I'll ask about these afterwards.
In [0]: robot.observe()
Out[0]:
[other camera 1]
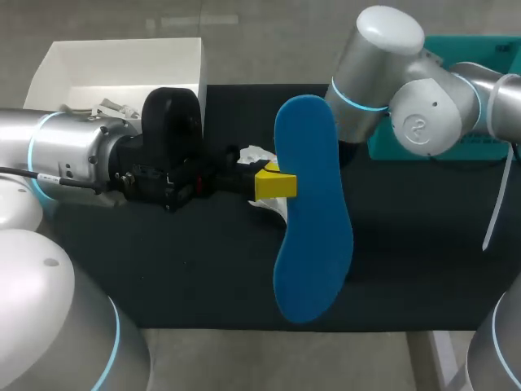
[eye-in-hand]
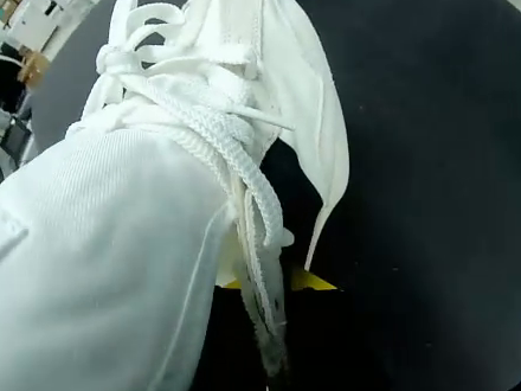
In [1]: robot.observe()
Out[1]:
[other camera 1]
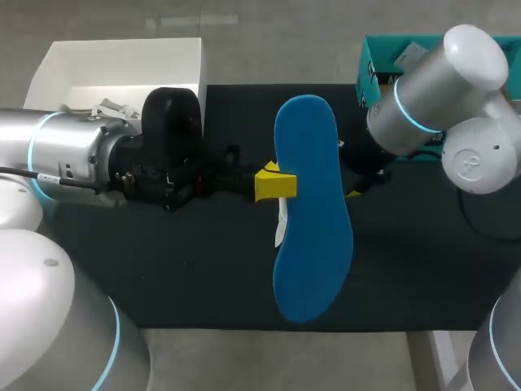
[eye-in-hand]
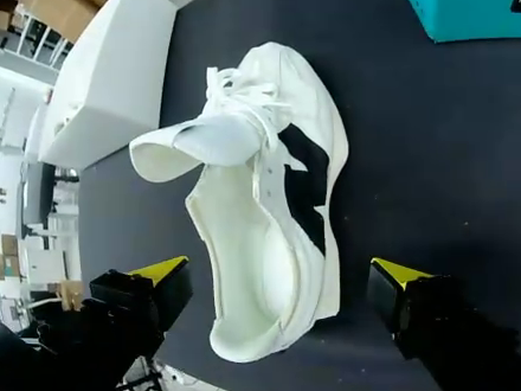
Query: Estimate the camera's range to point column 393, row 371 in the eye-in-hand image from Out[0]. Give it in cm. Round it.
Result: 17 cm.
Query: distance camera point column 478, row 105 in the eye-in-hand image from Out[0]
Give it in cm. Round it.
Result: 17 cm.
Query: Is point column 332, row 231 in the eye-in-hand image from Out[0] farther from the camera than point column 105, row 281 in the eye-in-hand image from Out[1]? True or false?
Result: True.
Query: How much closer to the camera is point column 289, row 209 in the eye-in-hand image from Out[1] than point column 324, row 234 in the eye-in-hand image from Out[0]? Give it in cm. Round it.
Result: 3 cm.
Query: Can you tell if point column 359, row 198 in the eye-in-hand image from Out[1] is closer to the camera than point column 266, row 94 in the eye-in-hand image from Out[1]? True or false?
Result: False.
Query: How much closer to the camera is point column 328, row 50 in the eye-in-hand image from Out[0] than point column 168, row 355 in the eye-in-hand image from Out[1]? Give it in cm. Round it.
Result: 14 cm.
